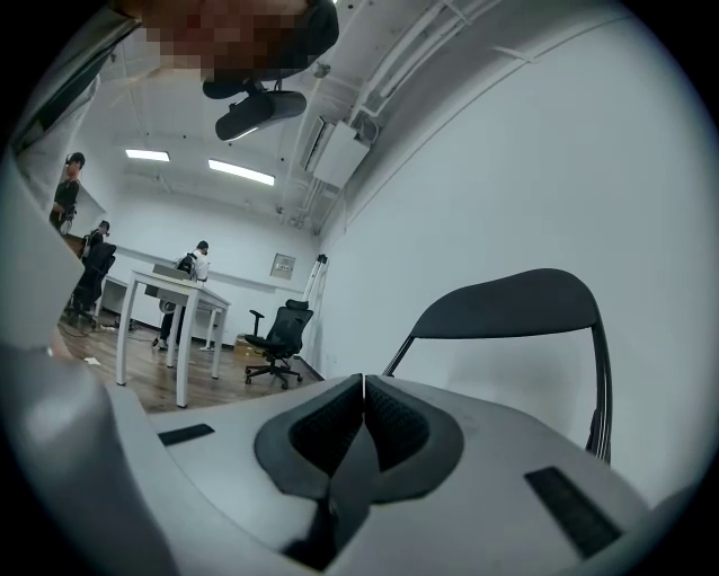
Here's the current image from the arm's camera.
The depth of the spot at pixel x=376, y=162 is 2.12 m.
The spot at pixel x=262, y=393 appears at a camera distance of 1.34 m.
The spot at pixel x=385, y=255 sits 1.43 m from the camera.
